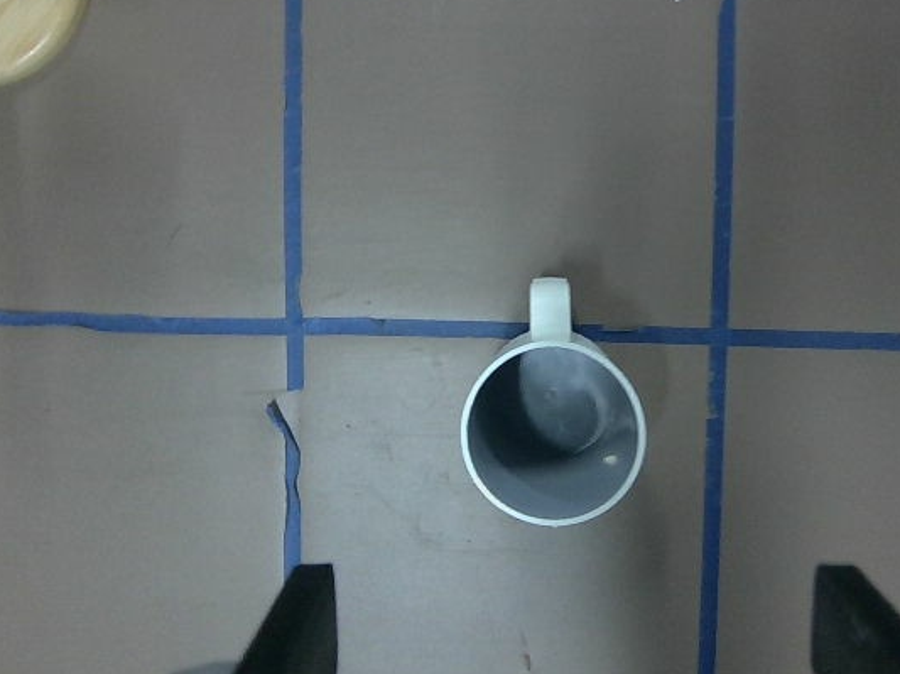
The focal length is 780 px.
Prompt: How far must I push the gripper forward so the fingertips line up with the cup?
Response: 28.2 centimetres

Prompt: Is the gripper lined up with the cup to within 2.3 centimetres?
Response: no

